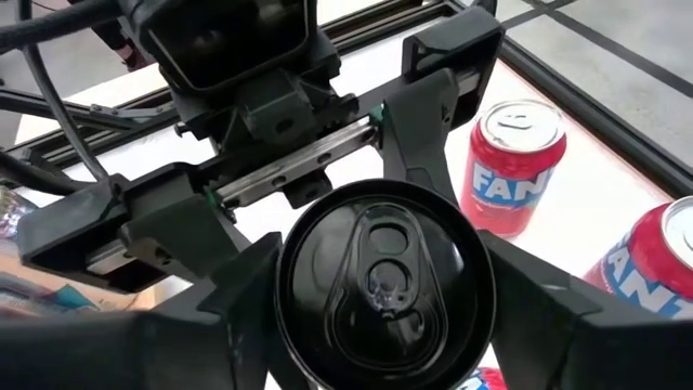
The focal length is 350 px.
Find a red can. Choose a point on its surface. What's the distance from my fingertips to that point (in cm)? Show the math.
Where the fingertips would meet: at (378, 255), depth ~ 10.9 cm
Red can: at (518, 142), depth ~ 23.6 cm
Ahead = object depth - fingertip depth = 23.6 - 10.9 = 12.7 cm
Right of the fingertips ~ 10.7 cm
Down from the fingertips ~ -5.4 cm
Distance = sqrt(ahead**2 + right**2 + down**2) = sqrt(12.7**2 + 10.7**2 + (-5.4)**2) = 17.5 cm
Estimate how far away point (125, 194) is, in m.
0.114
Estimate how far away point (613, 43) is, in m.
1.489
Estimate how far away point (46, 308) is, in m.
0.257
